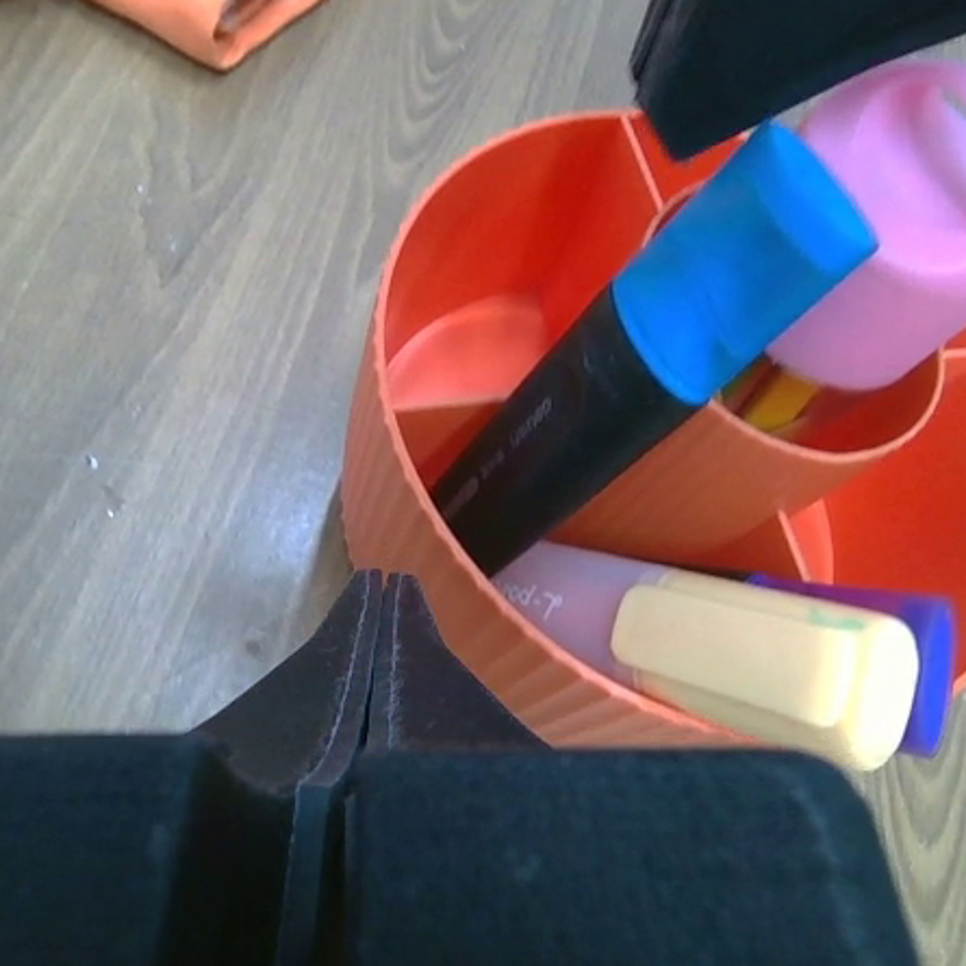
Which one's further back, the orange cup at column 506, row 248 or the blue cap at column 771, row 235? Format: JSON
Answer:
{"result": "orange cup"}
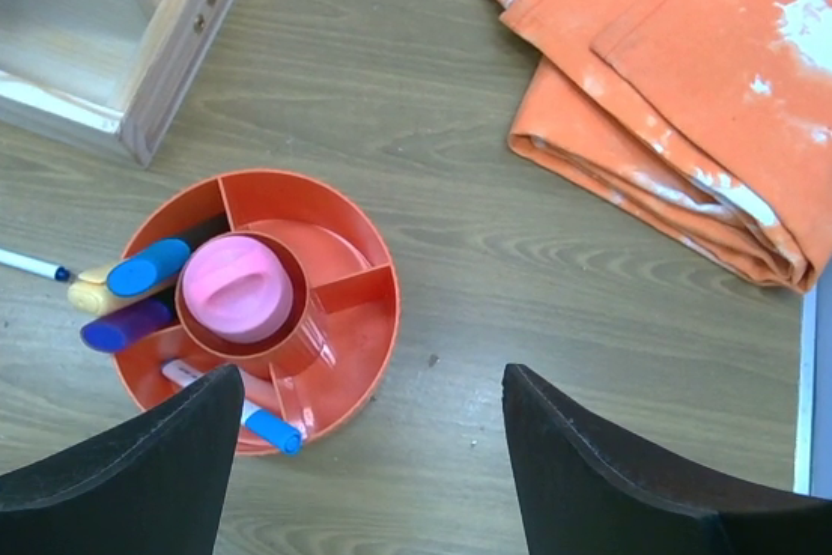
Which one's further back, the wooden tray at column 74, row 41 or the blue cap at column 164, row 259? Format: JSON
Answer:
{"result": "wooden tray"}
